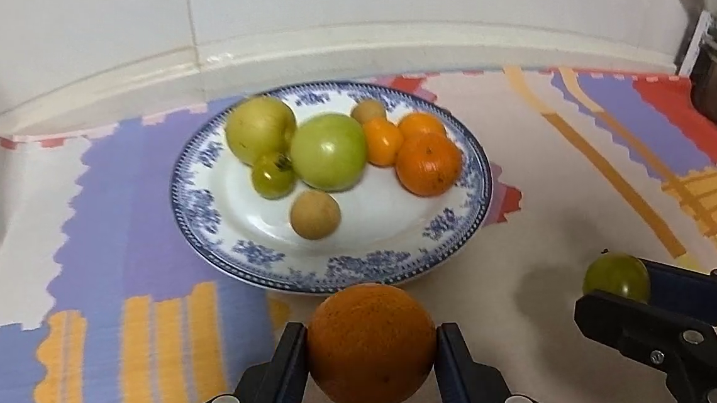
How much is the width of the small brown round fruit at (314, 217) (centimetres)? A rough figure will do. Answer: 3 centimetres
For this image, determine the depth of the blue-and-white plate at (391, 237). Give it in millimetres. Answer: 221 millimetres
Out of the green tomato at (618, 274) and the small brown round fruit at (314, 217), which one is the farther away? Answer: the small brown round fruit
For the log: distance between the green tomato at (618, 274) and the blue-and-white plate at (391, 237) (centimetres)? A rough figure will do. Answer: 13 centimetres
